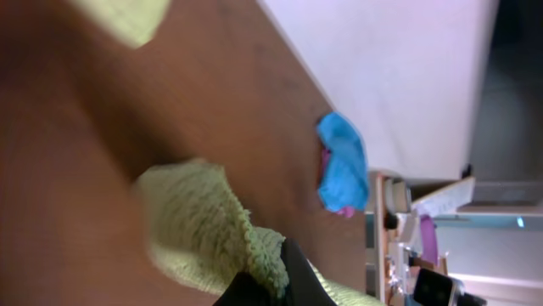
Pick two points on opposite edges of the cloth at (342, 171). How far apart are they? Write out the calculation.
True span ≈ 24.3 cm
Endpoints: (341, 116), (344, 207)
Apparent span = √((344 - 341)² + (207 - 116)²) = 91 px
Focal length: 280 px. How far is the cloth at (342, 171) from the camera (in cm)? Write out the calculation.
Depth = focal length · true span / apparent span = 280 · 24.3 / 91 = 74.8 cm
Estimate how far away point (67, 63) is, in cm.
21.6
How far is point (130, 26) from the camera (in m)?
0.25
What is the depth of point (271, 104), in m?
0.50
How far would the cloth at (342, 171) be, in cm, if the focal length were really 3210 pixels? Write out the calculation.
Depth = focal length · true span / apparent span = 3210 · 24.3 / 91 = 857.2 cm
